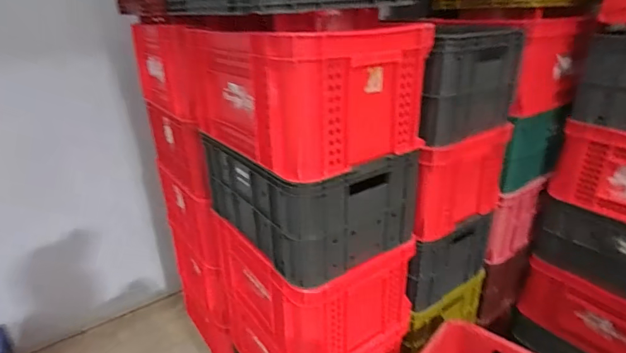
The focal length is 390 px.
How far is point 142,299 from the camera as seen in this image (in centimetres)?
206.8

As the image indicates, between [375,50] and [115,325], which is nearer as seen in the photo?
[375,50]

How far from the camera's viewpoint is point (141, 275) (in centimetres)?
208.0

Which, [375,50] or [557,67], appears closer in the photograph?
[375,50]

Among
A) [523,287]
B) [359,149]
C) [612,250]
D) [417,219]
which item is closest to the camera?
[359,149]

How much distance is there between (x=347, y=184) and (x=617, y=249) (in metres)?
0.892

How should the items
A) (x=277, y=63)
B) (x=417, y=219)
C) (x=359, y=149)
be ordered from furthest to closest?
1. (x=417, y=219)
2. (x=359, y=149)
3. (x=277, y=63)

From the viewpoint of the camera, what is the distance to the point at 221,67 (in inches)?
34.35

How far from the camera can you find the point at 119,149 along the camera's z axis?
81.64 inches

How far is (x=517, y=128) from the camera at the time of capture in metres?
1.036

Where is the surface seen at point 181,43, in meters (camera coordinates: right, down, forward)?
(-0.324, -0.327, 0.950)

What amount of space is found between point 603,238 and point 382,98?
0.874 meters

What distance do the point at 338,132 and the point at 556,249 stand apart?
97.8 centimetres

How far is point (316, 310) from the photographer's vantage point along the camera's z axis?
80.6cm

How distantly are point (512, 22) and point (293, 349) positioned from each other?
991mm

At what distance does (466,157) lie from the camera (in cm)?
95.2

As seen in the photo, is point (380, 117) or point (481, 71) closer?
point (380, 117)

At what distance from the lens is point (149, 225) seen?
213.2cm

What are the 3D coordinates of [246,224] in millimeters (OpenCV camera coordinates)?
(-161, 115, 930)

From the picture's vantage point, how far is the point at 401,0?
2.398 ft

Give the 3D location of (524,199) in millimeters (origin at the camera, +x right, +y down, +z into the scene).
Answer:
(661, 71, 1205)

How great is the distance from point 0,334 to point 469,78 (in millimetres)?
2003

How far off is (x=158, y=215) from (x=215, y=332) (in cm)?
94.3
